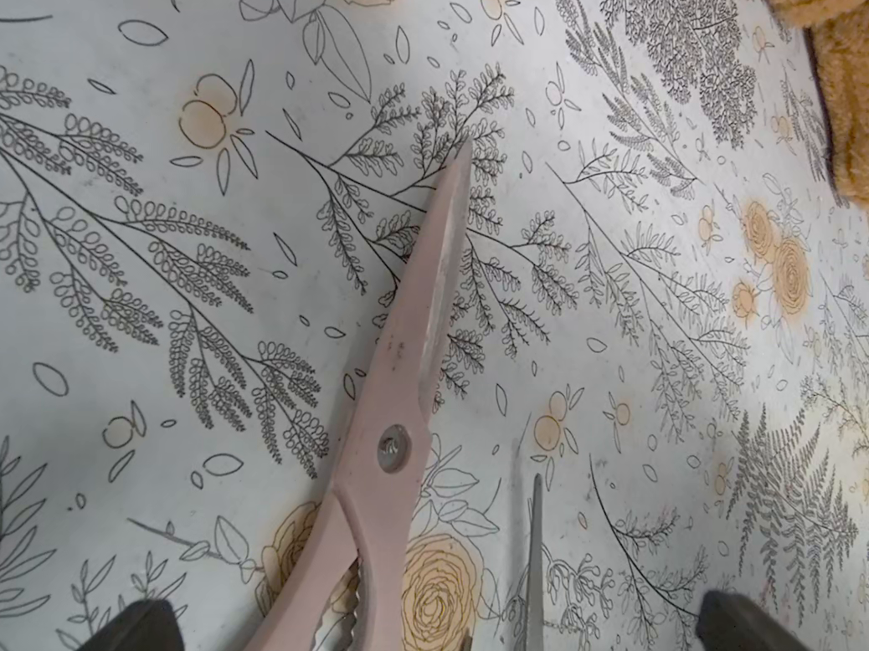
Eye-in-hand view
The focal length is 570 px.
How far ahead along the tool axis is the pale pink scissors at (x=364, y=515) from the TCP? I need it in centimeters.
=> 4.2
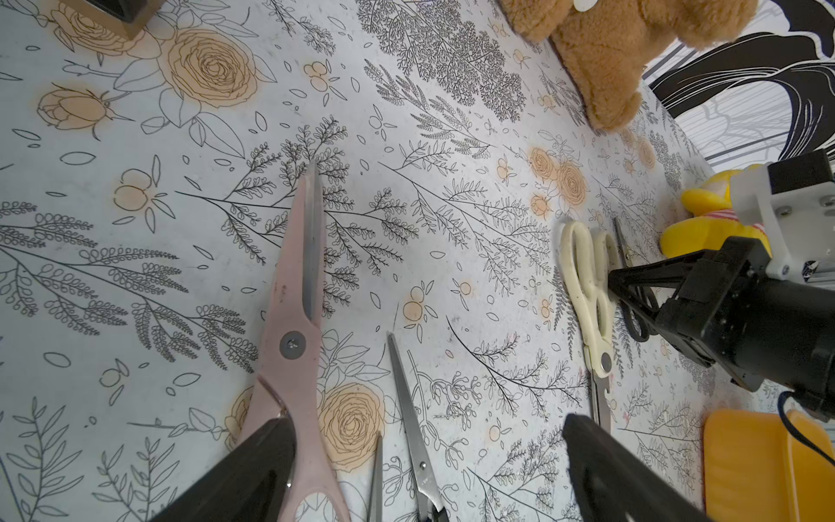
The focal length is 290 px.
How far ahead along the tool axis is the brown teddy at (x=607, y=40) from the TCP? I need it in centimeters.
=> 25.8
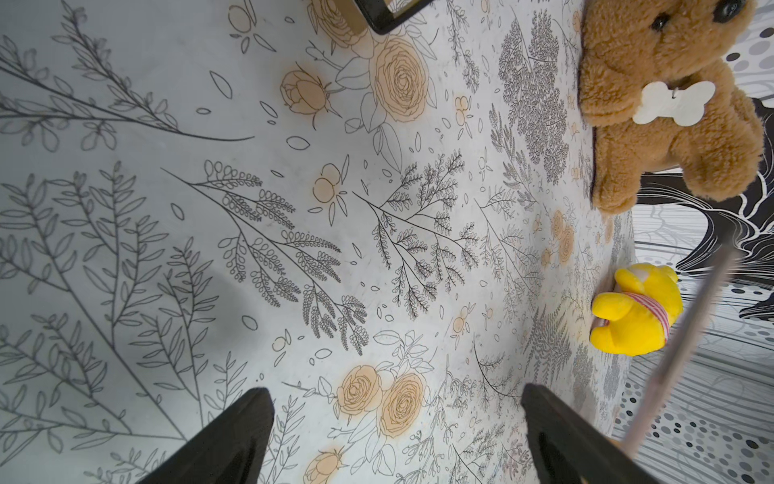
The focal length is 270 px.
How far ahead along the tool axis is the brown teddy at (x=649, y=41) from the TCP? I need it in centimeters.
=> 22.6
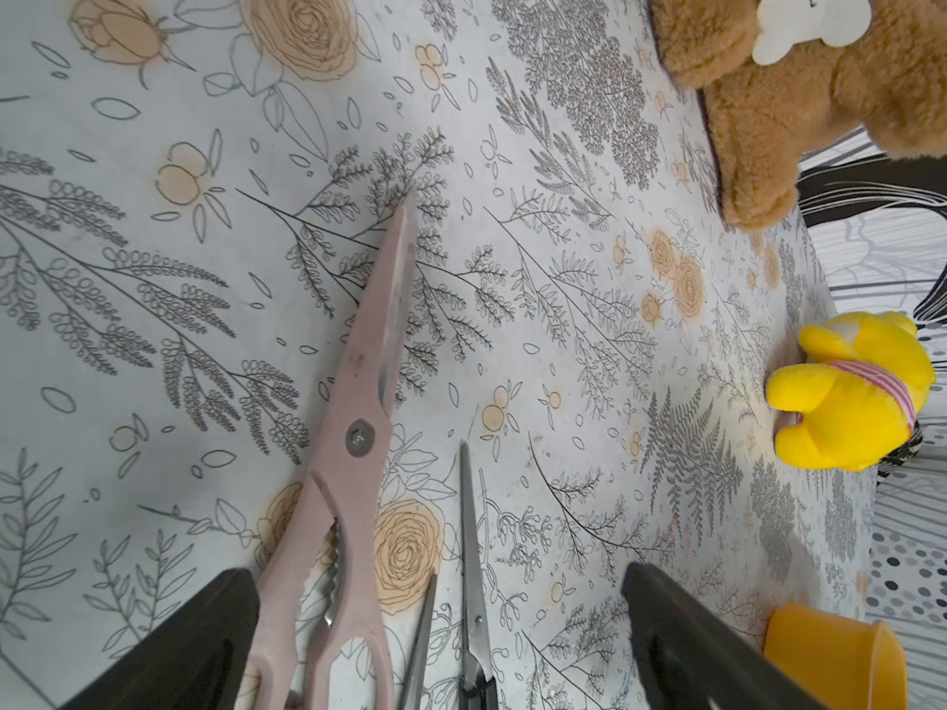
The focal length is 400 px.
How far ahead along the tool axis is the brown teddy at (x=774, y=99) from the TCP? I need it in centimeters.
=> 24.6
